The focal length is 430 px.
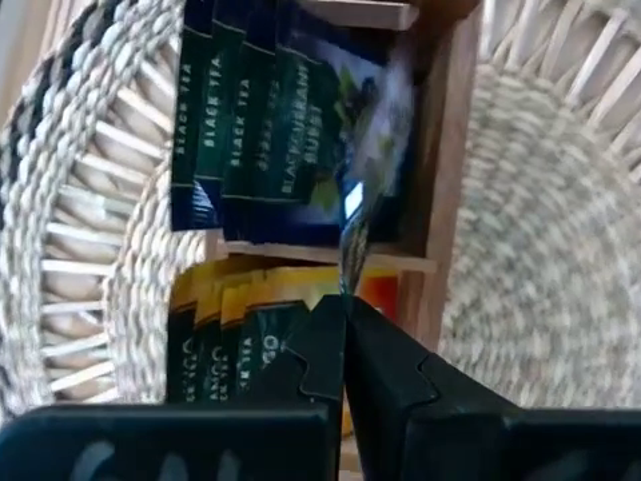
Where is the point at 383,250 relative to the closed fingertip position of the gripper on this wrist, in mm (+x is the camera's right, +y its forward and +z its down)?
(14, 36, -17)

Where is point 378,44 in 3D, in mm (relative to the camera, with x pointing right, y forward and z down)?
(17, 130, -59)

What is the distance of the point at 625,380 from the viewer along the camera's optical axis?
0.195m

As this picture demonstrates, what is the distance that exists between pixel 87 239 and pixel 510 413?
0.653 feet

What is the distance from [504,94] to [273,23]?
108 millimetres

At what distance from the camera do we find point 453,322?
193mm

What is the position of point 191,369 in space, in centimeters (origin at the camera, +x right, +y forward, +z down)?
(-3.7, 12.3, 3.7)

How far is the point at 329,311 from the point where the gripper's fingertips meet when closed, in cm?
1.7

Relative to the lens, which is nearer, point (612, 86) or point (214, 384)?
point (214, 384)

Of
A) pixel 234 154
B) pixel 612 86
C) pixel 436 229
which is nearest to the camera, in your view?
pixel 234 154

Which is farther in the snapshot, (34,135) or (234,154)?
(34,135)

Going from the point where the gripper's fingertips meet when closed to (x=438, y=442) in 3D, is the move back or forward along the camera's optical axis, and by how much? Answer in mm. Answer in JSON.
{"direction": "back", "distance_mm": 59}

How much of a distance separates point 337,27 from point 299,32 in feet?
0.039

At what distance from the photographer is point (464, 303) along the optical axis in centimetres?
19.2

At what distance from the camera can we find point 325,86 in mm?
124

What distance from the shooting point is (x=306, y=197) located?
0.423ft

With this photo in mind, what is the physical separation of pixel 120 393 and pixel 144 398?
0.041ft

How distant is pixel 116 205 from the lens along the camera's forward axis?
19.1cm

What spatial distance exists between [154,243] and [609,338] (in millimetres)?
207

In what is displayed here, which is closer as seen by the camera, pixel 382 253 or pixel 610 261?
pixel 382 253

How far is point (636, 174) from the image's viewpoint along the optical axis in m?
0.182

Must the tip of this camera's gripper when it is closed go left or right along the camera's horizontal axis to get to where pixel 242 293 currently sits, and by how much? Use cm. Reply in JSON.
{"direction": "left", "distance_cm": 3.1}

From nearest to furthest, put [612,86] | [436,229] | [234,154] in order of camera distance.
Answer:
[234,154], [436,229], [612,86]

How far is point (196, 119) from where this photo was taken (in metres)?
0.116

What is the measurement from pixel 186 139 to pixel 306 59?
4.0cm

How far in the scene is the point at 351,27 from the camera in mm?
125

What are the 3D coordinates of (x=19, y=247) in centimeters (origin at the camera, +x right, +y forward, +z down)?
(-13.8, 19.4, 0.3)
